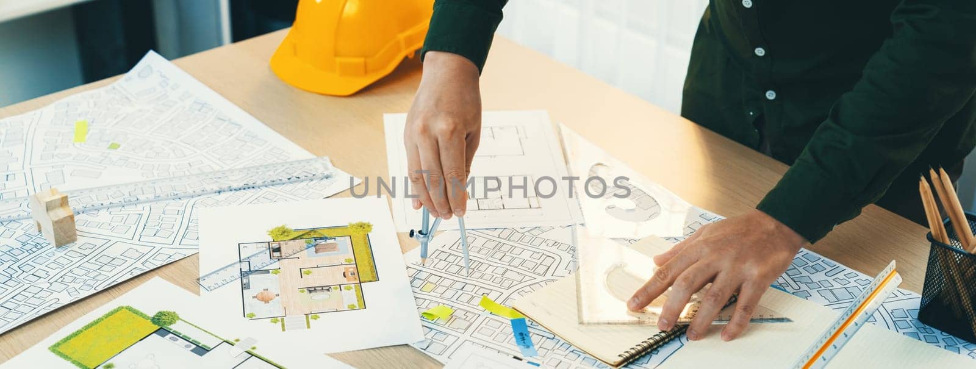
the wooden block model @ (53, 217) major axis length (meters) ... 0.07
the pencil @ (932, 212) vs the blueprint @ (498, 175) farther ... blueprint
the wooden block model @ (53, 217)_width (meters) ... 0.05
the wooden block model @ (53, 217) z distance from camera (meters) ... 1.41
